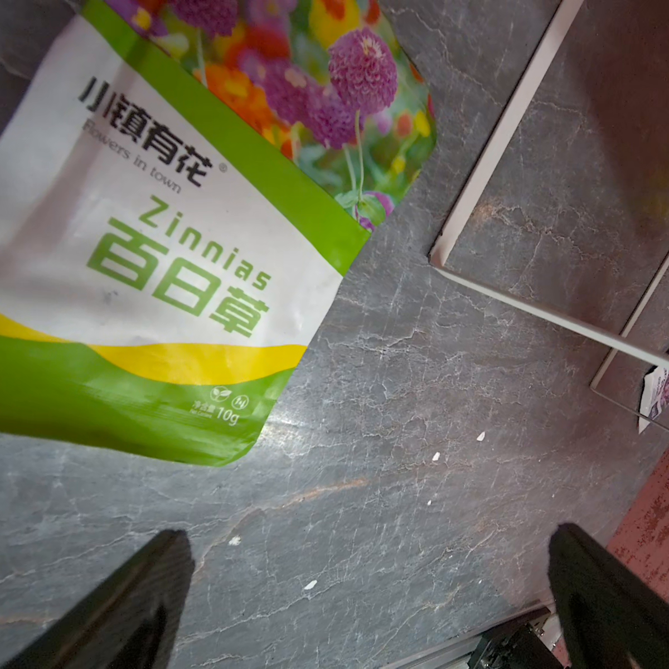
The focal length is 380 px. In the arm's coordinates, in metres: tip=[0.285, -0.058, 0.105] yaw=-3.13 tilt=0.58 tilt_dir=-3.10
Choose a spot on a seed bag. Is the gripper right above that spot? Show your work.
Seed bag: pixel (117, 294)
Spot straight below the gripper: (256, 378)
Gap right in the picture ≈ -0.039 m
Gap up in the picture ≈ 0.044 m
Picture right, in the arm's axes = (cos(yaw), sin(yaw)) = (cos(-3.13), sin(-3.13)) = (-1.000, -0.012)
Picture up, in the arm's axes = (-sin(yaw), cos(yaw)) = (0.012, -1.000)
Move = gap right × picture right + gap up × picture up = -0.039 × (-1.000, -0.012) + 0.044 × (0.012, -1.000) = (0.040, -0.044) m
Target = tip + move = (0.285, -0.058) + (0.040, -0.044) = (0.325, -0.102) m
Distance to move = √(0.040² + (-0.044)²) = 0.059 m
Lined up (within 0.02 m)? 0.059 ≥ 0.02, so no
